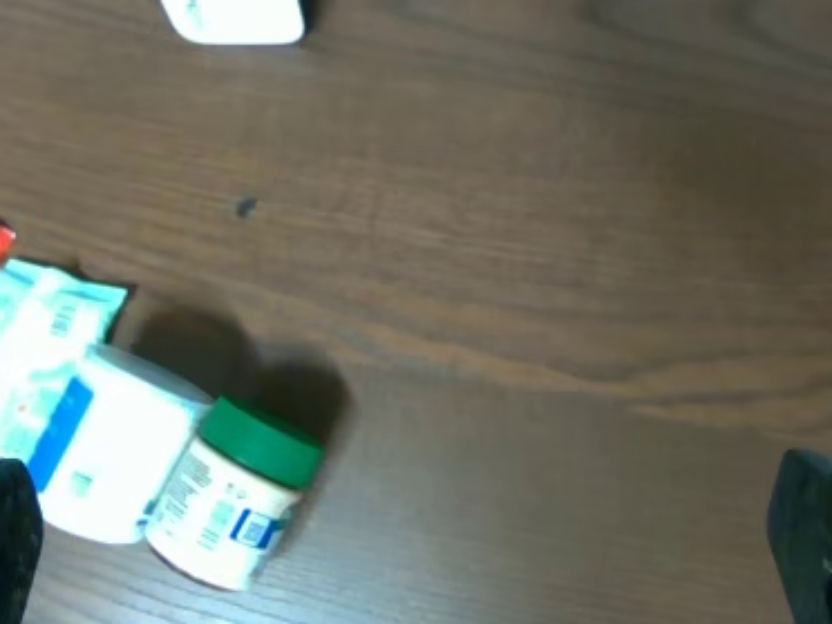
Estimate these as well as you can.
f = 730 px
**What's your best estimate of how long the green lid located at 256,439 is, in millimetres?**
66 millimetres.

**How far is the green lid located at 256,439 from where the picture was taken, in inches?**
14.8 inches.

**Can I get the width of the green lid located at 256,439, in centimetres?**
2.7 centimetres.

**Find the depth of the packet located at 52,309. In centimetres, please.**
44.3 centimetres.

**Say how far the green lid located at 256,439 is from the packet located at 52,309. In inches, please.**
6.5 inches.

